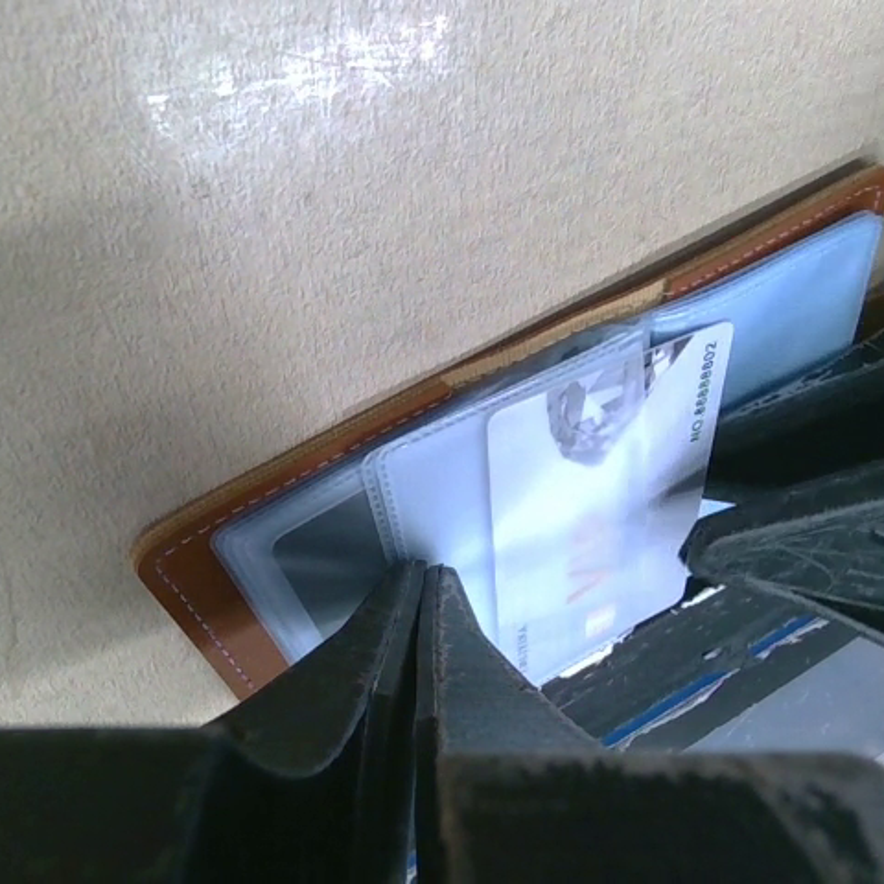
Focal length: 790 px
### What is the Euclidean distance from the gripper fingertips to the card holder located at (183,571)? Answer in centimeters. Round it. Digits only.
4

